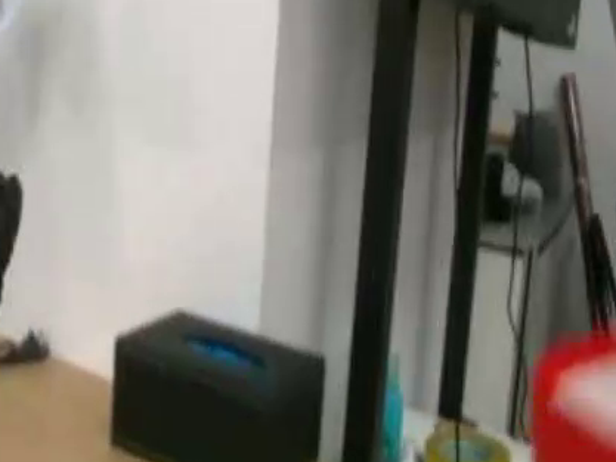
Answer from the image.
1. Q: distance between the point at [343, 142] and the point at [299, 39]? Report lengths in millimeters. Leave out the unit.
176
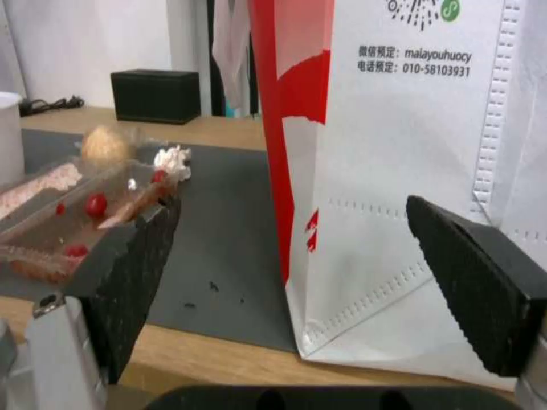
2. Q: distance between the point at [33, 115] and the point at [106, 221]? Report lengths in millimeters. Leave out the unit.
694
